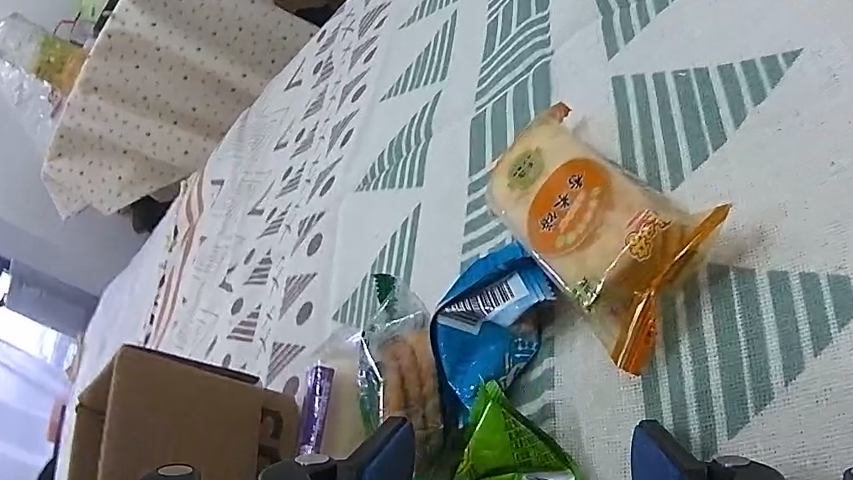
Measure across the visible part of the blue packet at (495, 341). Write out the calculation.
True span ≈ 3.3 cm
Opposite edges: (443, 298), (525, 366)
Span in pixels = √((525 - 443)² + (366 - 298)²) = 107 px
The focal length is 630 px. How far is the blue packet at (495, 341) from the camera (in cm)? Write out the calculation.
Distance from the camera = focal length × true span / span in pixels = 630 × 3.3 / 107 = 19.4 cm
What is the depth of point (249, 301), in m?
0.428
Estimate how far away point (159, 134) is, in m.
0.843
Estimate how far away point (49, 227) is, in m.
1.433
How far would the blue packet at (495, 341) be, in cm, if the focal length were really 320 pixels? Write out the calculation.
Distance from the camera = focal length × true span / span in pixels = 320 × 3.3 / 107 = 9.9 cm
